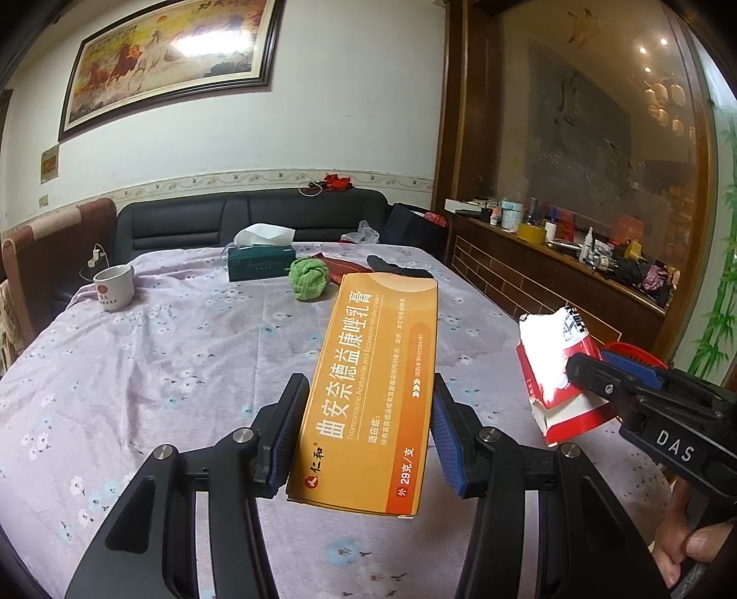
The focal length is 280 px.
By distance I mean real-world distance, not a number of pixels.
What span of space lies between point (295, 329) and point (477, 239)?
100.4 centimetres

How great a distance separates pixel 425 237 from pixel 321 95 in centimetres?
114.1

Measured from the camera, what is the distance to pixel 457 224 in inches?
53.20

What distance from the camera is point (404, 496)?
3.00 inches

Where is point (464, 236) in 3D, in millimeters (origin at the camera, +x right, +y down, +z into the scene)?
(465, -340, 1274)

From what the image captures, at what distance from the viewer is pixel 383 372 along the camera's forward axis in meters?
0.105

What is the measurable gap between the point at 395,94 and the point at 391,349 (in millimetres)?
1981

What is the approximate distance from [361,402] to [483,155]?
5.215ft

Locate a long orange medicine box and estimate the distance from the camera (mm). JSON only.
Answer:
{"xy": [378, 369], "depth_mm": 106}

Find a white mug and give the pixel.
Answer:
[114, 286]

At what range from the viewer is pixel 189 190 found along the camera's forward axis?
4.809ft

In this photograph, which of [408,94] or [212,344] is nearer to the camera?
[212,344]

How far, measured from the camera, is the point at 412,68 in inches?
55.02

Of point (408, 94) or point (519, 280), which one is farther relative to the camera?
point (408, 94)

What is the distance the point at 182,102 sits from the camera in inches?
46.63

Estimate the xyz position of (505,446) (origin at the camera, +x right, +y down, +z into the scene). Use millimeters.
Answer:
(40, 40, 67)

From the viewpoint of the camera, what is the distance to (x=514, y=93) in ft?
3.094

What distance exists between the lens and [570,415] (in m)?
0.127

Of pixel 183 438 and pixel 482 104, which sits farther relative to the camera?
pixel 482 104
